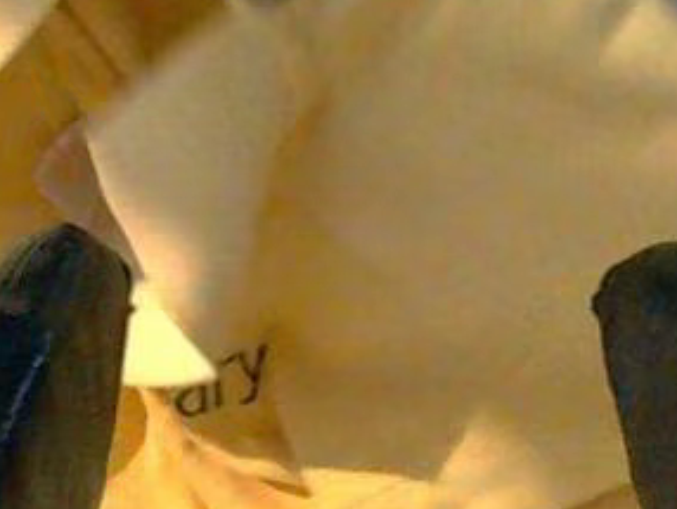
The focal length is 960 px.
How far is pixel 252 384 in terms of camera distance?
18.2 centimetres

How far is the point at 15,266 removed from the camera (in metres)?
0.085

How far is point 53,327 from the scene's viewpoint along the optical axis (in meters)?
0.074

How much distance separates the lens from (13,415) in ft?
0.210

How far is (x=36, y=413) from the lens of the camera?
67mm

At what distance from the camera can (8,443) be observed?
62 millimetres
